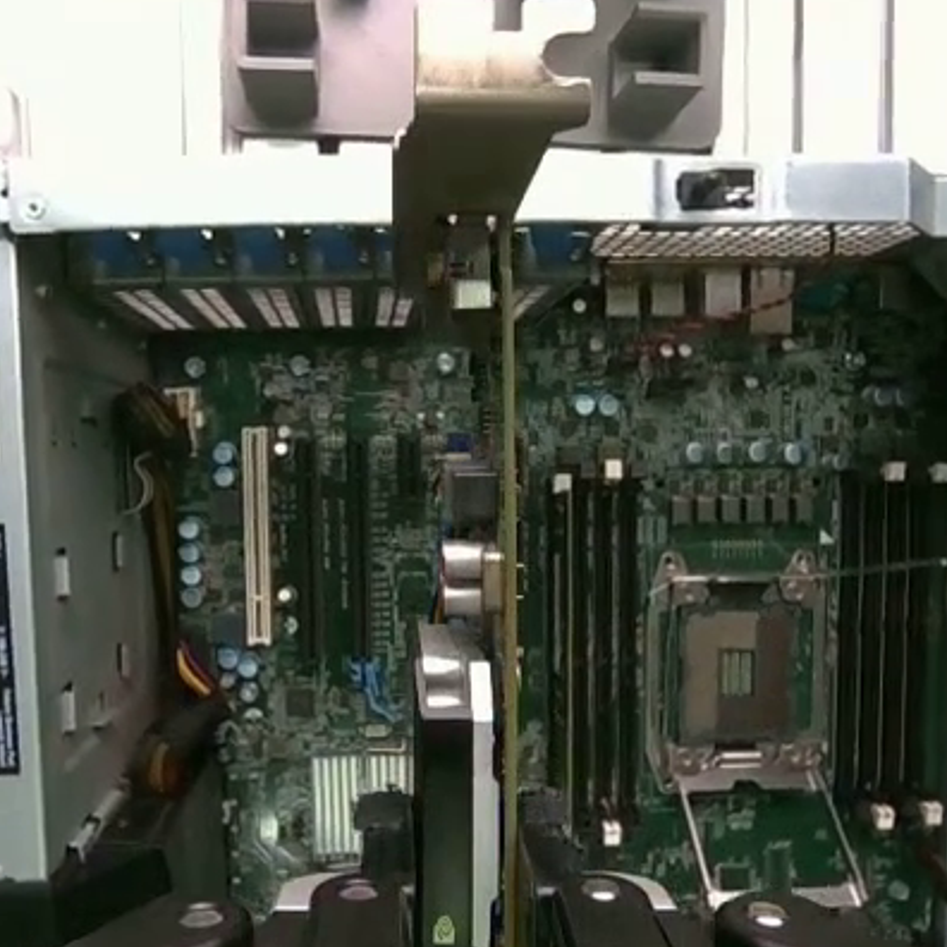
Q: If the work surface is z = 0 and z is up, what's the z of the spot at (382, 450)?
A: 2.1 cm
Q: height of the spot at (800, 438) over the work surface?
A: 2.0 cm
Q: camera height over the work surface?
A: 40.4 cm
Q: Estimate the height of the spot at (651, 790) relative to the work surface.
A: 2.0 cm
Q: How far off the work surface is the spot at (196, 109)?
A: 0.0 cm
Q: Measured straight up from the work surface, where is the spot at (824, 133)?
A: 0.0 cm
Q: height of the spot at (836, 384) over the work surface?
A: 1.9 cm
